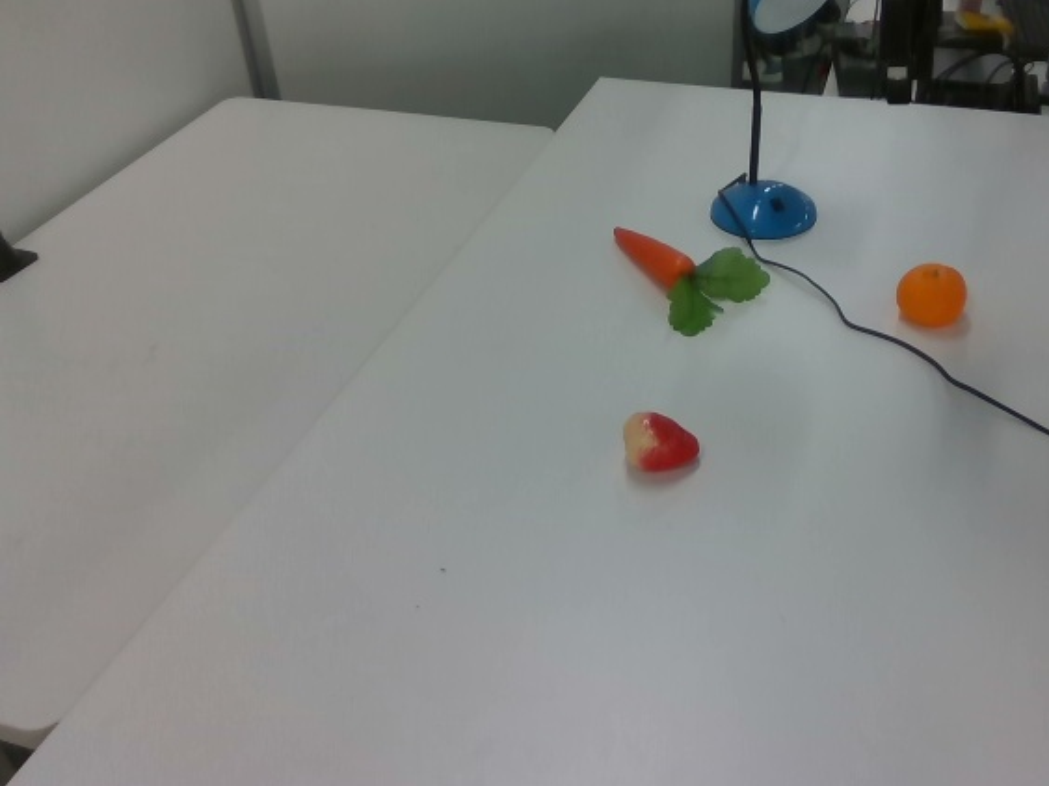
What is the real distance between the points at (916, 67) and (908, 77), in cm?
9.5
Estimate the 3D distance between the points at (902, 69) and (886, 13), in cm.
5.5
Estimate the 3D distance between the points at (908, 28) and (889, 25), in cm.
1.6
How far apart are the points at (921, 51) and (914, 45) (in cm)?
9.5
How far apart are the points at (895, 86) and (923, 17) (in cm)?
6.3
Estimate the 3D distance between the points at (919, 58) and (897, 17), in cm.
12.6
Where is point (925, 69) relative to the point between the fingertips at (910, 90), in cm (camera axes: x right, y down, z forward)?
2.2, -2.7, 2.8
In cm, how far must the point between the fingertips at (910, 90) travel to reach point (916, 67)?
4.5
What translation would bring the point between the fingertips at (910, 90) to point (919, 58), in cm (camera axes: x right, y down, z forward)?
1.6, -3.7, 2.5
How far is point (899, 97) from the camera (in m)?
1.036
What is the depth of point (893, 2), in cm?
98.7
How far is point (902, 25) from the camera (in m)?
0.990
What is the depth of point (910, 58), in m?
1.015
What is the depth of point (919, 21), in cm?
101.7
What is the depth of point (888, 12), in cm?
99.2
